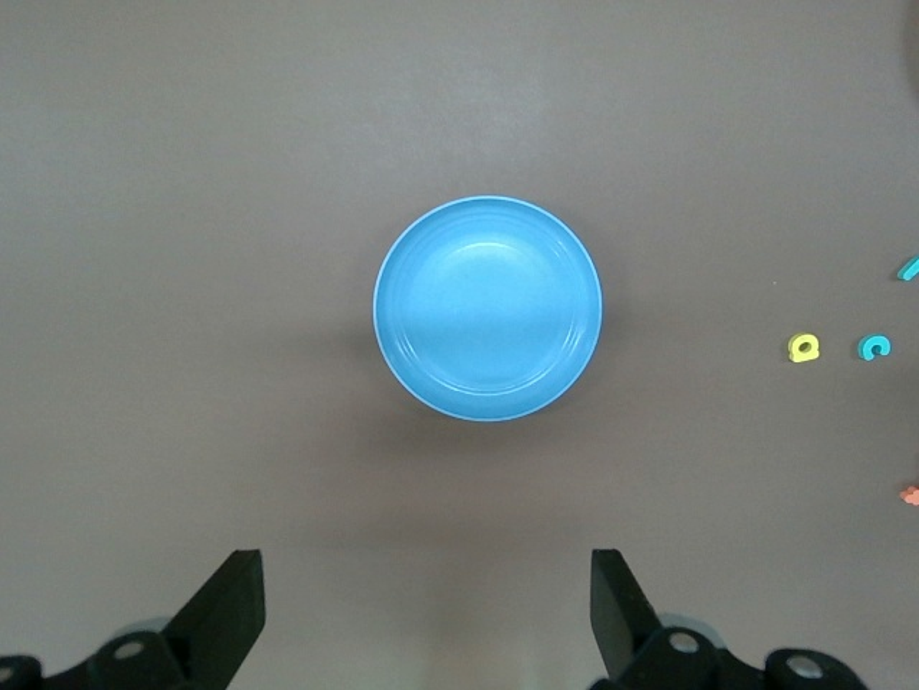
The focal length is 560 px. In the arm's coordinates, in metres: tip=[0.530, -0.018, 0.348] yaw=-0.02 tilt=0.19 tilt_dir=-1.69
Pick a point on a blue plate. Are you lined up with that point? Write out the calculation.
Blue plate: at (490, 302)
Spot straight below the gripper: (459, 314)
Offset right in the picture ≈ 0.028 m
Offset up in the picture ≈ 0.011 m
Picture right, in the arm's axes = (cos(yaw), sin(yaw)) = (cos(-0.02), sin(-0.02)) = (1.000, -0.020)
Picture up, in the arm's axes = (-sin(yaw), cos(yaw)) = (0.020, 1.000)
Move = offset right × picture right + offset up × picture up = 0.028 × (1.000, -0.020) + 0.011 × (0.020, 1.000) = (0.028, 0.010) m
Goal = tip + move = (0.530, -0.018) + (0.028, 0.010) = (0.558, -0.008) m
Length of the move = √(0.028² + 0.010²) = 0.030 m
Lined up (within 0.02 m)? 0.030 ≥ 0.02, so no
